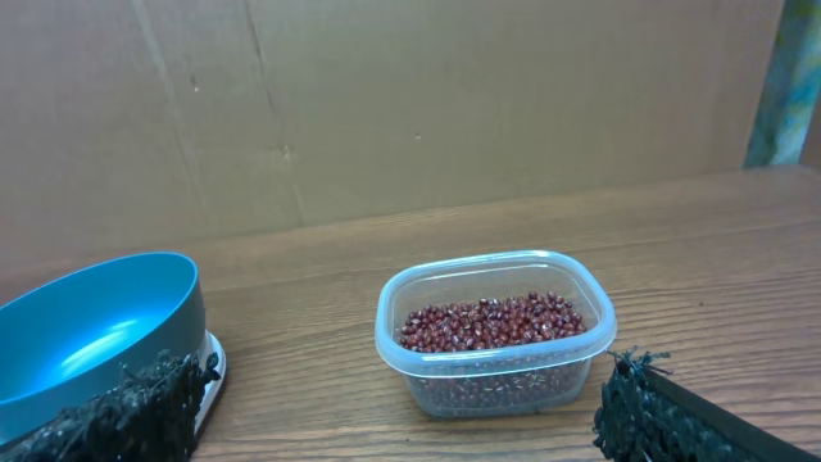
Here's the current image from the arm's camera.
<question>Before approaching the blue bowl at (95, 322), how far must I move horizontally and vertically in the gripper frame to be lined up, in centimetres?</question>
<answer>Left by 27.7 cm, down by 15.6 cm.</answer>
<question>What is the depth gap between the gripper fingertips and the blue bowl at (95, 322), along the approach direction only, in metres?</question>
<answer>0.223 m.</answer>
